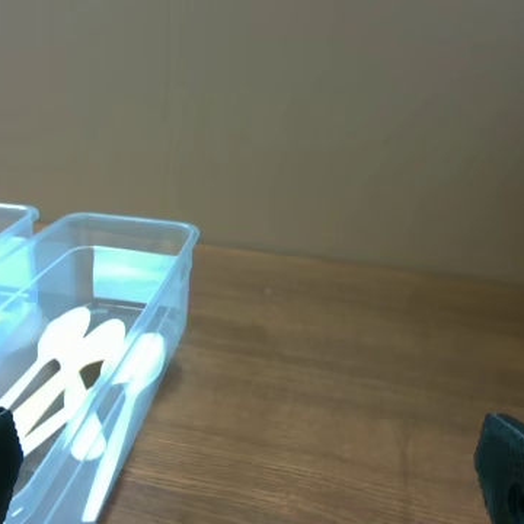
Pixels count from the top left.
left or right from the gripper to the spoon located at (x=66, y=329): left
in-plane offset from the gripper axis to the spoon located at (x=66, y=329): 16.1 cm left, 15.5 cm down
